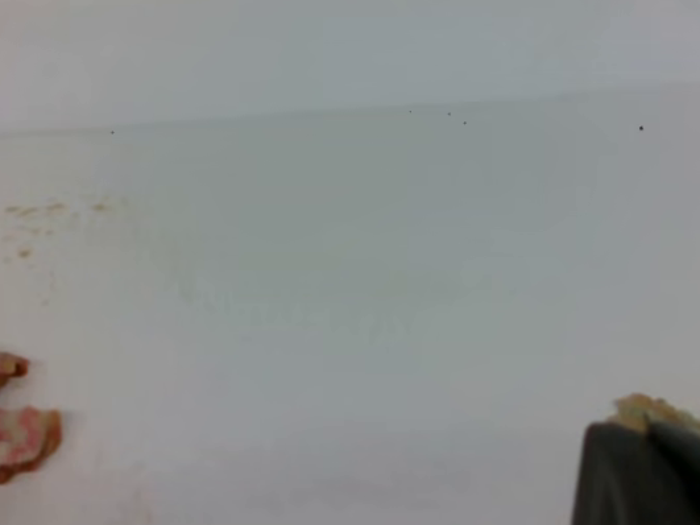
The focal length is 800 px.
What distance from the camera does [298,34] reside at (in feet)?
1.86

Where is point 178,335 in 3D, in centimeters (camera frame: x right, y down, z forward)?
(-8.3, 3.6, 38.7)

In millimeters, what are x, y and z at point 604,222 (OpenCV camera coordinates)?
(147, -23, 476)

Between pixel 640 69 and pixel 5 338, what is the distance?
489mm

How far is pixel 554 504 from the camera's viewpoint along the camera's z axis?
1.063 feet

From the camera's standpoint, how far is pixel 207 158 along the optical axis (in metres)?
0.53

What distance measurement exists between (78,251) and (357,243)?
0.511 feet

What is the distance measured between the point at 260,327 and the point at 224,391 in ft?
0.15

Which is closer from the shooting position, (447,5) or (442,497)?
(442,497)

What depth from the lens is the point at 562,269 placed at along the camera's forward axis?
0.44m

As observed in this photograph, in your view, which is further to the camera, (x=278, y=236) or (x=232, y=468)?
(x=278, y=236)

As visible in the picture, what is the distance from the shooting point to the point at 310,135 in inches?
21.91

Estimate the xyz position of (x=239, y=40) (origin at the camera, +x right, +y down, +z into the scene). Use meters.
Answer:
(-0.078, -0.156, 0.563)

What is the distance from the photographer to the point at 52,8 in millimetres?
534

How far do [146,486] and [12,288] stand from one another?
0.15 metres

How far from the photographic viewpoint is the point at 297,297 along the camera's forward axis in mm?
413

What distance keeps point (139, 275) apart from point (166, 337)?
54mm

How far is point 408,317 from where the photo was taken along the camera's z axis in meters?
0.40

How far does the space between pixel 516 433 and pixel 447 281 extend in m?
0.10

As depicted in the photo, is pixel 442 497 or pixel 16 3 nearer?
pixel 442 497

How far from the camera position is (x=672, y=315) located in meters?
0.42
